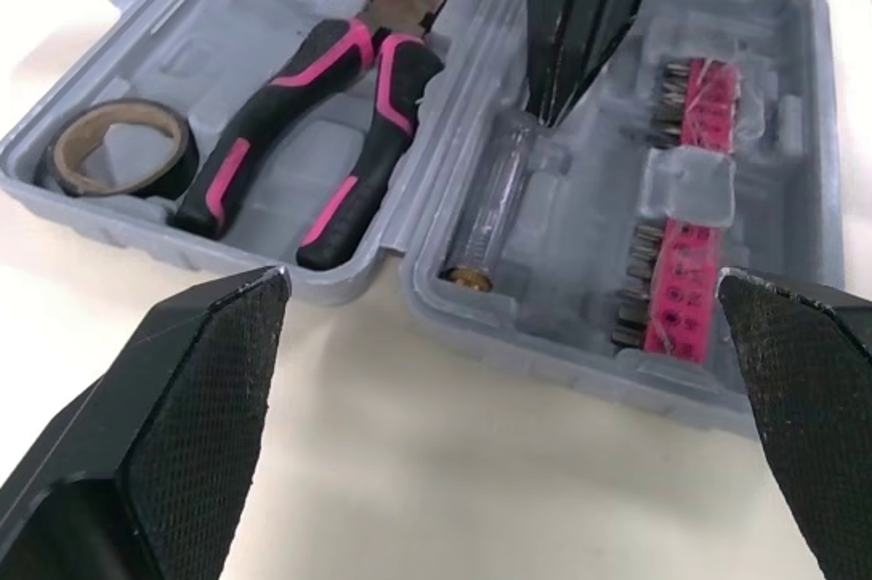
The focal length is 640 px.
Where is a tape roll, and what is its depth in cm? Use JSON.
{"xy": [80, 136], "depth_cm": 19.9}
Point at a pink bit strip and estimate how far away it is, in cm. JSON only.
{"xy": [358, 39], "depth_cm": 22.4}
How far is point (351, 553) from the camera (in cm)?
14.9
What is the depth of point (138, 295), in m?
0.178
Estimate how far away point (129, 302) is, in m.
0.177
